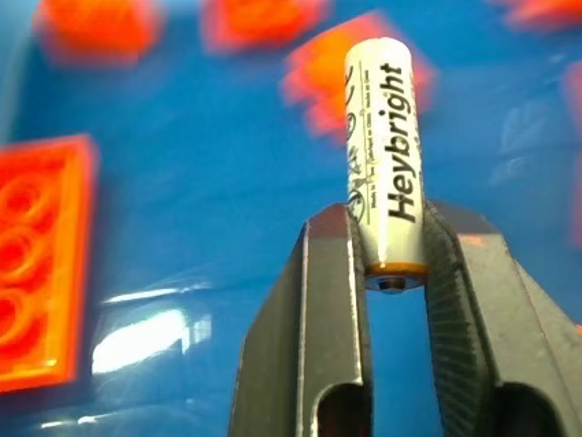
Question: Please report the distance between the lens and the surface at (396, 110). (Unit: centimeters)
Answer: Looks like 10.5 cm.

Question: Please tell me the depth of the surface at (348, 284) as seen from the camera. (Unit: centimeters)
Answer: Somewhere near 7.0 cm.

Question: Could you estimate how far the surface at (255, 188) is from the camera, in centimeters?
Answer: About 15.6 cm from the camera.

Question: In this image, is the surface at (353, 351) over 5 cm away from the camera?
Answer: yep

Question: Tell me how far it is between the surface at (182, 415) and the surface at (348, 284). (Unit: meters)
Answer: Around 0.075 m, point to point.

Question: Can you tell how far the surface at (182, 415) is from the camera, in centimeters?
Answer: It's 12.7 cm away.

